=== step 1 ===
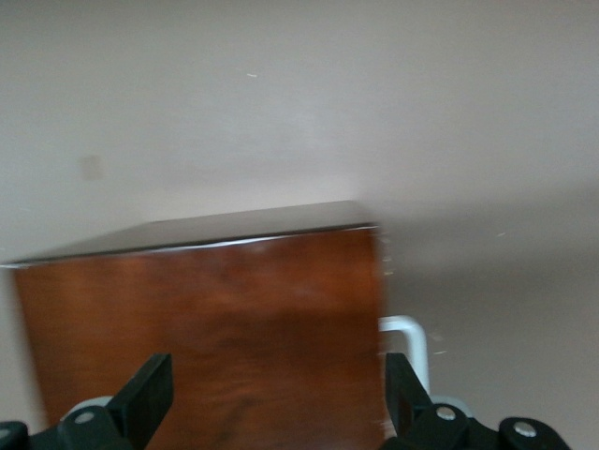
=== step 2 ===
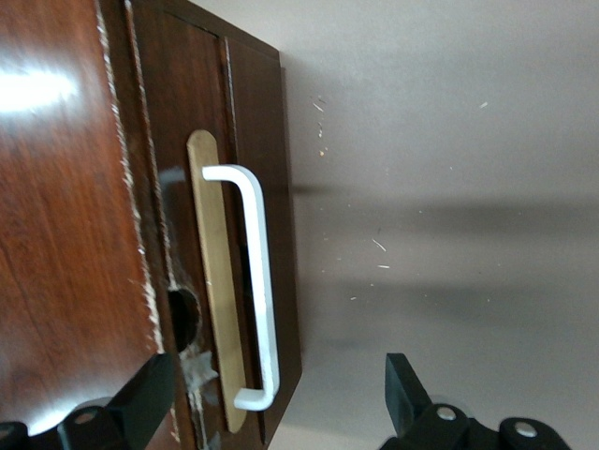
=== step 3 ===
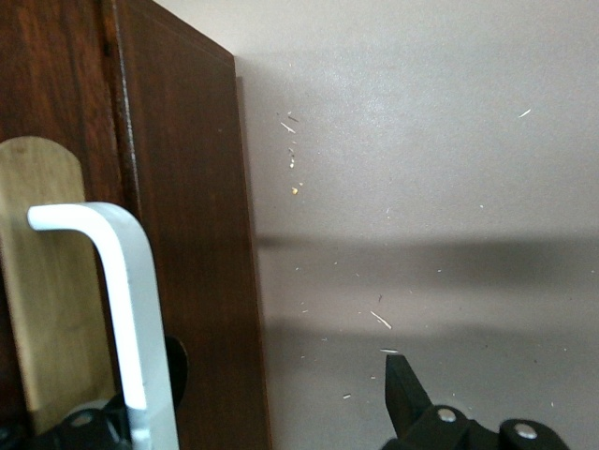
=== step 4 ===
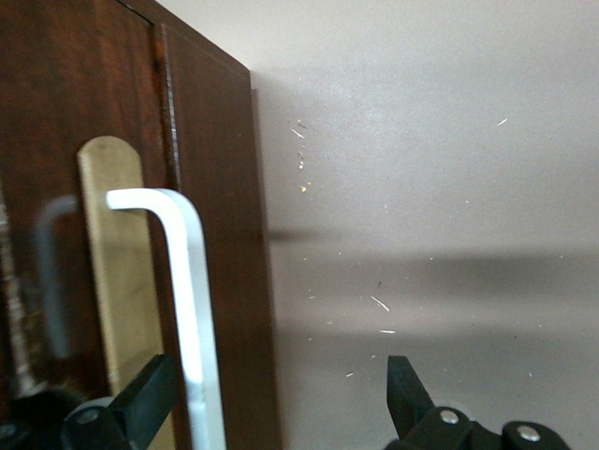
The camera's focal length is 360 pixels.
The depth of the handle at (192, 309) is 134 mm.
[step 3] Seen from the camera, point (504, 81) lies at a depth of 203 mm.
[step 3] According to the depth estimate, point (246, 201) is 252 mm from the camera.
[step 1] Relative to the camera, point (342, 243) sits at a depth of 237 mm.
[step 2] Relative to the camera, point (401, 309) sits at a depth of 367 mm.
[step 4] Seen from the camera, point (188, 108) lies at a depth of 189 mm.
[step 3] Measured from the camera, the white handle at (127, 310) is 104 mm away.
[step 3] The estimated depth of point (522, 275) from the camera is 215 mm.
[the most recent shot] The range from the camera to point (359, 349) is 282 mm.
